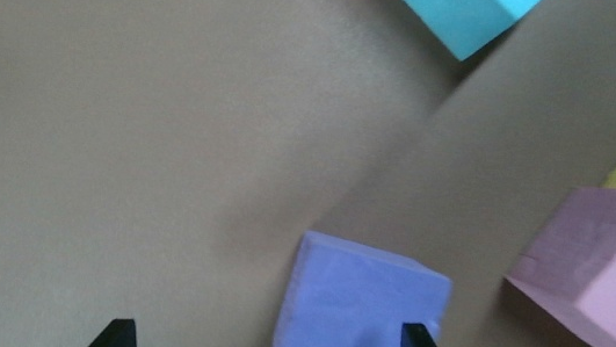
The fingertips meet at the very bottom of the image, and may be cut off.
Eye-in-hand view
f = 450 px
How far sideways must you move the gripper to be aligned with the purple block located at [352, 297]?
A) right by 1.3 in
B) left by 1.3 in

A) right by 1.3 in

